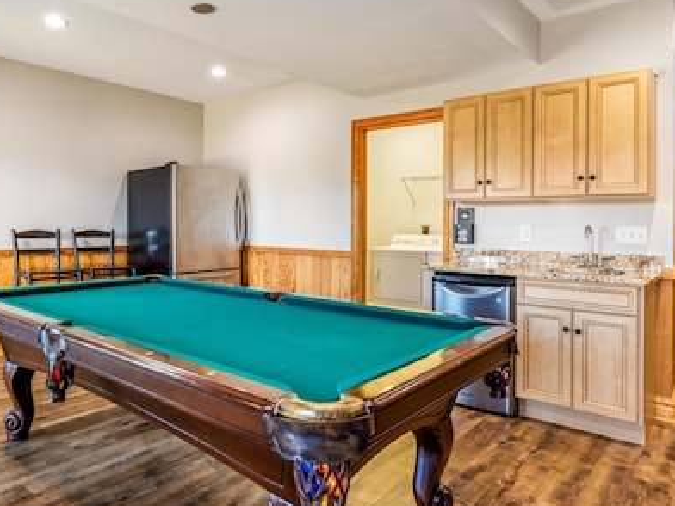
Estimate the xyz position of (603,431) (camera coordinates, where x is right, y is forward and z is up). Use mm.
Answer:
(1393, 3097, -950)

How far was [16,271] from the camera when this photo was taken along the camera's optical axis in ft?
13.0

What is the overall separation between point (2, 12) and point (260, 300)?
2.66 m

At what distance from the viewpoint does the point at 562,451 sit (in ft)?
9.34

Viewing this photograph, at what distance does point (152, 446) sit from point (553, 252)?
9.23 feet

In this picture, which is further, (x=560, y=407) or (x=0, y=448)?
(x=560, y=407)

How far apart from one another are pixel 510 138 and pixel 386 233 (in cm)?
249

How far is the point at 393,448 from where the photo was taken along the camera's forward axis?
2.71m

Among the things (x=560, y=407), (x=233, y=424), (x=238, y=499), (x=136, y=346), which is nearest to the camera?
(x=233, y=424)

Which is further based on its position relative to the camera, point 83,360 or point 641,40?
point 641,40

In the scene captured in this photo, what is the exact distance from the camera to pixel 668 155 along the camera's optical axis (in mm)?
3405

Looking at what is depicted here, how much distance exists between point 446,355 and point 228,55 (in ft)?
11.5

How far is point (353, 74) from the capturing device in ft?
12.3

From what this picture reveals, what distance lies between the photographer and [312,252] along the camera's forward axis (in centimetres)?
503

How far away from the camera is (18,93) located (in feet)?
13.4

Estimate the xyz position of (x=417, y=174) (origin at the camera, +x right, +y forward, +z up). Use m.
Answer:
(0.87, 6.05, 0.89)

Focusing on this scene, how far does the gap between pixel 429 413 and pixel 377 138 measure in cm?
468

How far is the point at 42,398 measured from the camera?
10.1 ft

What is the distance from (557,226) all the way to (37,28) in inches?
153

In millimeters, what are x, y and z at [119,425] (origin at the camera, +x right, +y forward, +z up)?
(-1208, 2748, -960)

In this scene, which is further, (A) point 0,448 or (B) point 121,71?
(B) point 121,71

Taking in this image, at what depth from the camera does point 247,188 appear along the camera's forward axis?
548cm

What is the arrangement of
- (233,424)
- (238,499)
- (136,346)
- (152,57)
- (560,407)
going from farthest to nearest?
(152,57) > (560,407) > (238,499) > (136,346) > (233,424)
